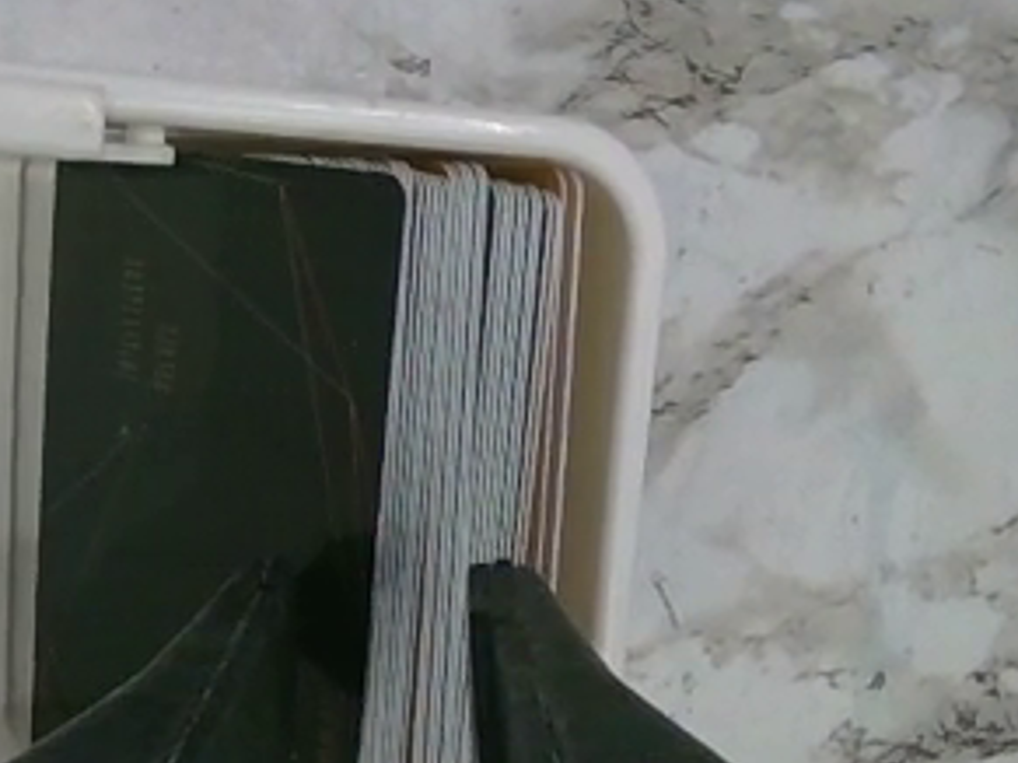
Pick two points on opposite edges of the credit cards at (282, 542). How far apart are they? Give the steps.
Real span: about 7.0 cm
Opposite edges: (39, 528), (556, 558)
Span in the image = sqrt((556 - 39)^2 + (558 - 528)^2) = 518 px
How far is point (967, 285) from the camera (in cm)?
26.6
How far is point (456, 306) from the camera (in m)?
0.154
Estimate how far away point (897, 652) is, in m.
0.277
